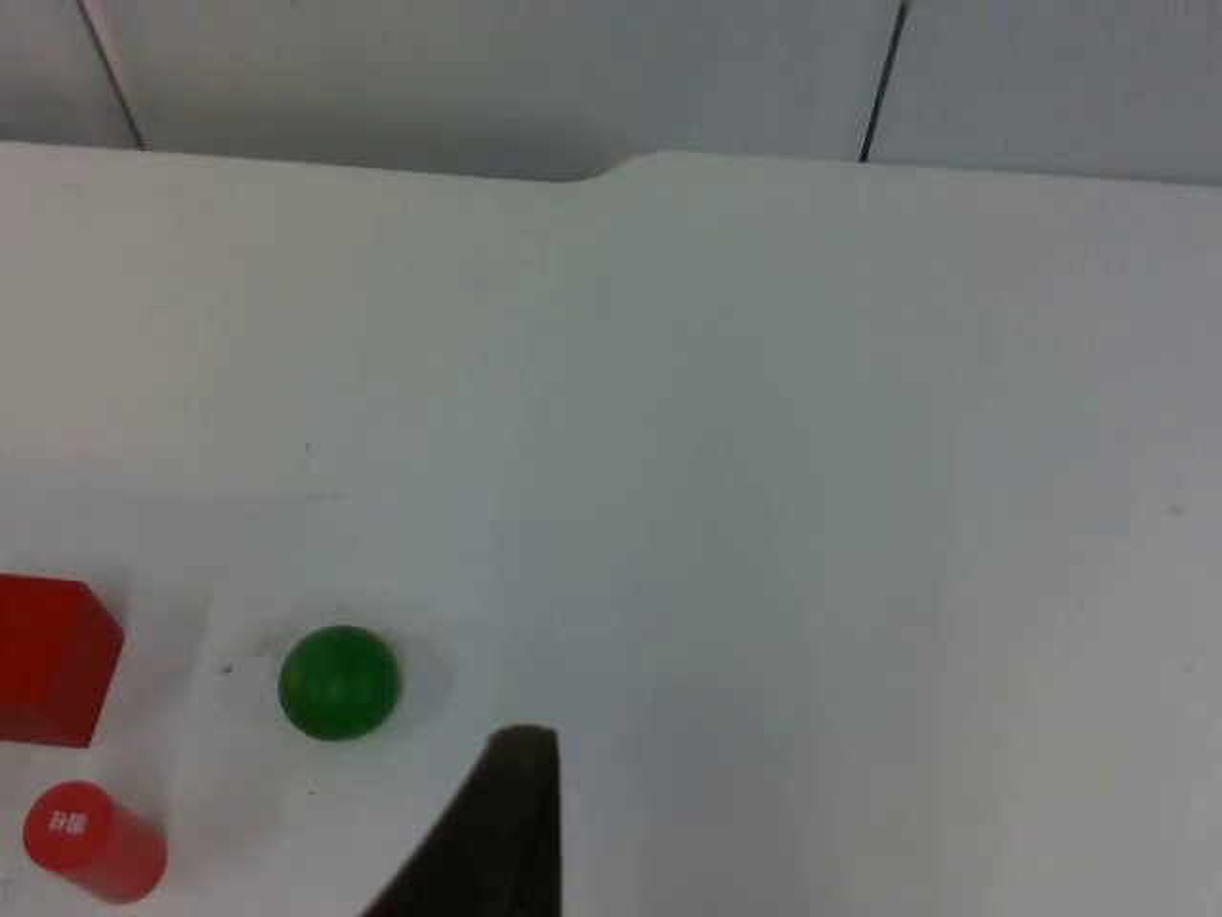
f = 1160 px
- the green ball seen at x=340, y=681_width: 0.046 m
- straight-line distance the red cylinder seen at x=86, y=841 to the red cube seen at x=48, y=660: 0.075 m
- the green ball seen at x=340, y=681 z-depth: 0.433 m
